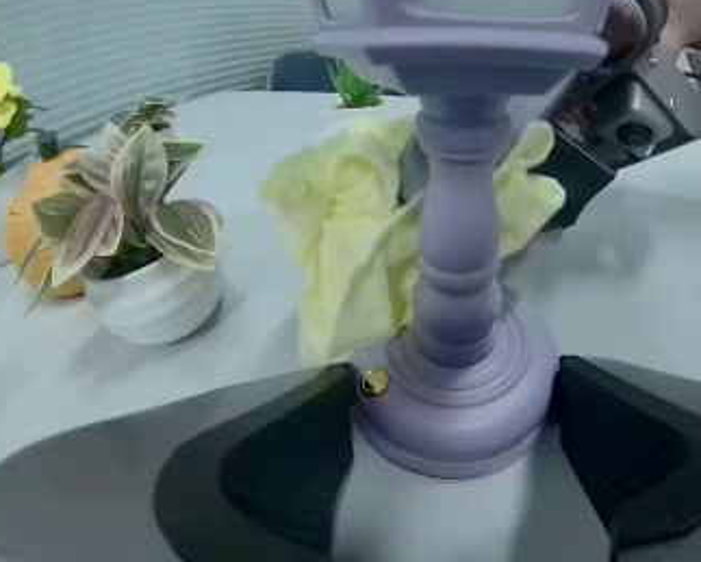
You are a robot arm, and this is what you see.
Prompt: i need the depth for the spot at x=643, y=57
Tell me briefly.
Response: Seen from the camera, the spot at x=643, y=57 lies at a depth of 76 millimeters.

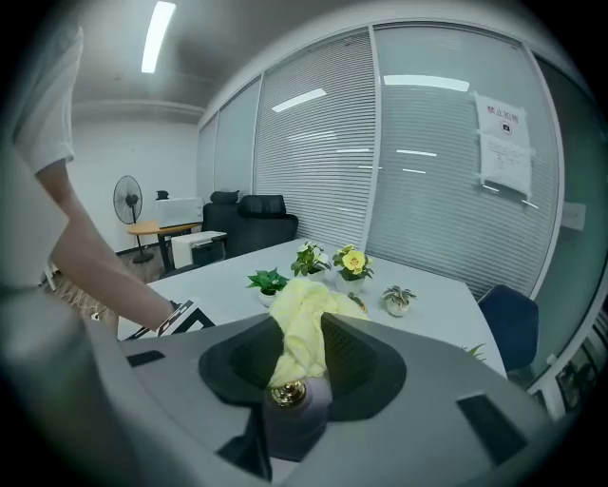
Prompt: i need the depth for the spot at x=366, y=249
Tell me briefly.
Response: Seen from the camera, the spot at x=366, y=249 lies at a depth of 799 millimeters.

